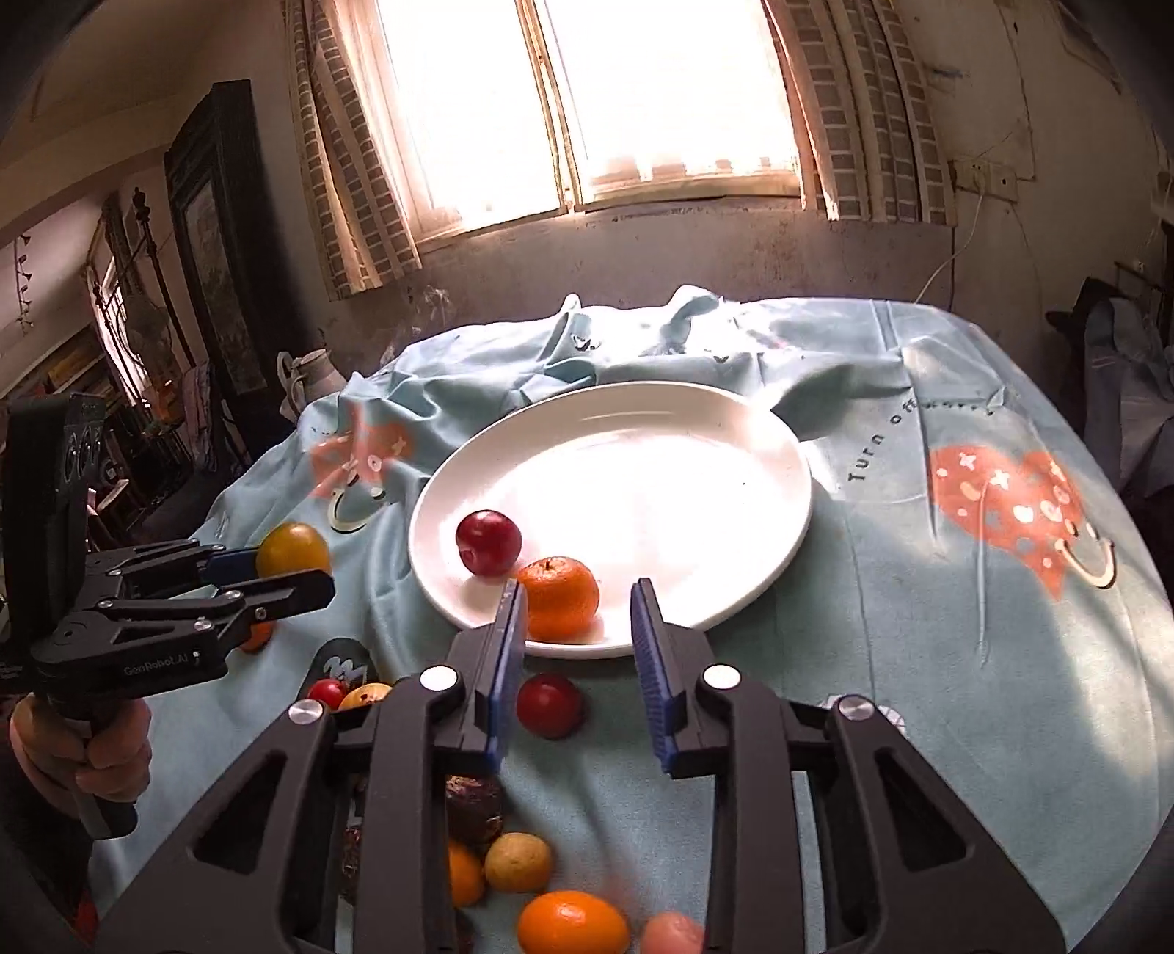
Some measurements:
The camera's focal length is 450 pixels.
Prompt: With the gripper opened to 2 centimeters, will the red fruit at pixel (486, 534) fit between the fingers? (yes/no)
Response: no

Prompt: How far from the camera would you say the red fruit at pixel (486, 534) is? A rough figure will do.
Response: about 25 centimeters

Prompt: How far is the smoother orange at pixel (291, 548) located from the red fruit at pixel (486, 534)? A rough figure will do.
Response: about 11 centimeters

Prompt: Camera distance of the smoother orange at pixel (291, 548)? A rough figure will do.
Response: about 17 centimeters

